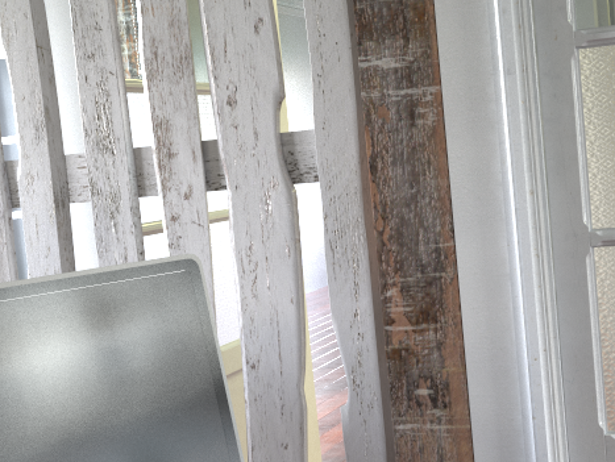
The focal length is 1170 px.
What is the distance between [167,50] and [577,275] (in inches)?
42.3

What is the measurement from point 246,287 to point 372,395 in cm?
38

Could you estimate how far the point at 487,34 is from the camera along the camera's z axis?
7.84 feet

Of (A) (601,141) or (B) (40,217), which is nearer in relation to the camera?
(A) (601,141)

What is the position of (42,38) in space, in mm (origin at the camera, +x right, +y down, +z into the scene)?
(-639, -465, 2877)

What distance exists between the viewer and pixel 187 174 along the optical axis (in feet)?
9.01

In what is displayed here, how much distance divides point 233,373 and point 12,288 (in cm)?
262

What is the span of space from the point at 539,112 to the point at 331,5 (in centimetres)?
52

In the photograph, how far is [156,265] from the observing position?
155 centimetres

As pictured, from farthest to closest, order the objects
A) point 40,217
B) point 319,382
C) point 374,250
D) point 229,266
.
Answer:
point 319,382, point 229,266, point 40,217, point 374,250

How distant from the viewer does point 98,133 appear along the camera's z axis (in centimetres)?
283

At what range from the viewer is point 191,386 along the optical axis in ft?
5.07

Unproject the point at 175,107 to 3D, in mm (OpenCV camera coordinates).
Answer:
(-305, -288, 2741)

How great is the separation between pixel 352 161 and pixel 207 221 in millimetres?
389

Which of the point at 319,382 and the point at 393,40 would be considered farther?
the point at 319,382

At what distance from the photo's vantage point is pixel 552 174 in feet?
7.90

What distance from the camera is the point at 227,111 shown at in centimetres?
269

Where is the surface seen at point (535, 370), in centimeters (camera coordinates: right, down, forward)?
(47, 29, 239)

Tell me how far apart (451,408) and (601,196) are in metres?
0.56

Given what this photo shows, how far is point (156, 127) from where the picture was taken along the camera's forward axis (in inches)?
109

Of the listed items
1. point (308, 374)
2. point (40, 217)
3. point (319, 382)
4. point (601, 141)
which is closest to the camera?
point (601, 141)

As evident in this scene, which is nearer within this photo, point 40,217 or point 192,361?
point 192,361

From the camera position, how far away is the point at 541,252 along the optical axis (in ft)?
7.84
